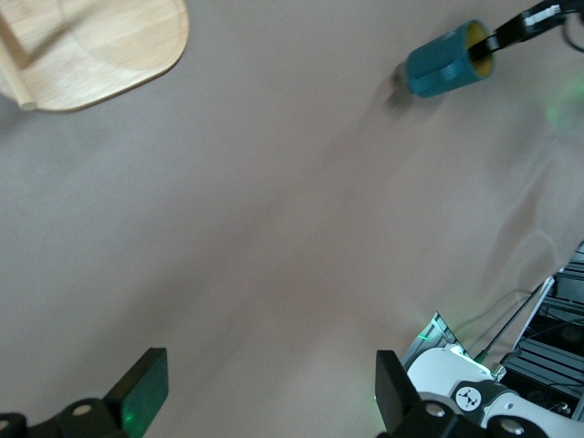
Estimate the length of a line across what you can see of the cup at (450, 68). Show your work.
Actual size: about 7.5 cm
Edges: (440, 36), (457, 87)
Apparent size = sqrt((457 - 440)^2 + (87 - 36)^2) = 54 px
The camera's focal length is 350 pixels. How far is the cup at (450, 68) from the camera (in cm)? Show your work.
Depth = focal length * actual size / apparent size = 350 * 7.5 / 54 = 48.6 cm
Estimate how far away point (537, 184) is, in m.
0.782
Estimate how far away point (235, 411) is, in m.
0.481
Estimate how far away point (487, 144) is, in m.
0.695
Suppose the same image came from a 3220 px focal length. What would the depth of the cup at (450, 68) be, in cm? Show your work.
Depth = focal length * actual size / apparent size = 3220 * 7.5 / 54 = 447.2 cm
